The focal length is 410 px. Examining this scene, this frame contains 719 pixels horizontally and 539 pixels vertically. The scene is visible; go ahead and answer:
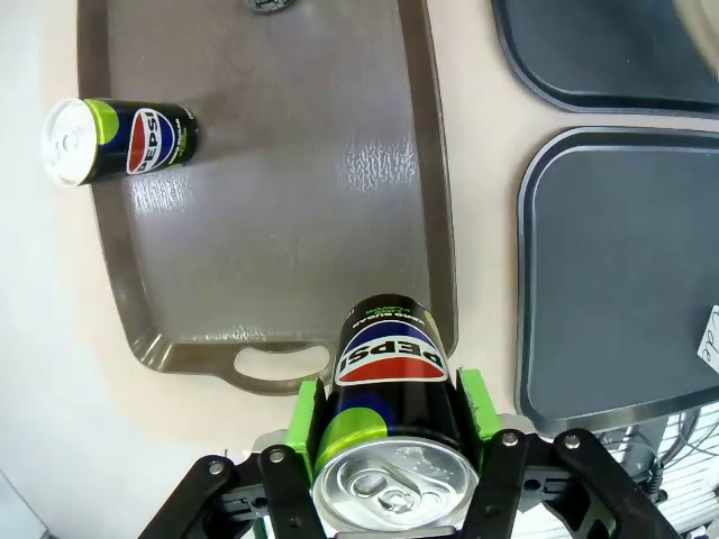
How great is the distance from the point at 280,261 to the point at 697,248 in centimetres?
35.6

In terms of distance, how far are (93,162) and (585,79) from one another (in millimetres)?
325

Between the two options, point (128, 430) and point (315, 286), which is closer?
point (315, 286)

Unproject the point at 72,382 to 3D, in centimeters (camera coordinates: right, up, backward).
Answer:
(-35.8, -13.3, -40.6)

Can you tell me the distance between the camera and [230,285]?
325 millimetres

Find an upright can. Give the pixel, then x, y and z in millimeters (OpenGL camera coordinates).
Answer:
(388, 364), at (10, -31, -140)

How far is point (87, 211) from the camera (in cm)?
32.4

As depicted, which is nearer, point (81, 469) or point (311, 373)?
point (311, 373)

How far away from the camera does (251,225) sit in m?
0.306

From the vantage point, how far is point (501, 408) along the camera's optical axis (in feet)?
1.080

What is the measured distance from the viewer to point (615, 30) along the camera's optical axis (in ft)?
0.732

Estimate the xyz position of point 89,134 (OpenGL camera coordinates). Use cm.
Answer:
(-14.6, 7.6, -17.7)

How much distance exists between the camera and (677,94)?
0.229m

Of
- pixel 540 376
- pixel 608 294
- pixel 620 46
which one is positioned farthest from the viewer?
pixel 540 376

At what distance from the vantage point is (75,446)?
45.8 centimetres

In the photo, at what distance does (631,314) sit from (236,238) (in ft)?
1.098

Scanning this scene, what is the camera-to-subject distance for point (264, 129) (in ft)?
0.920

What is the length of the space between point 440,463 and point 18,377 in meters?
0.634
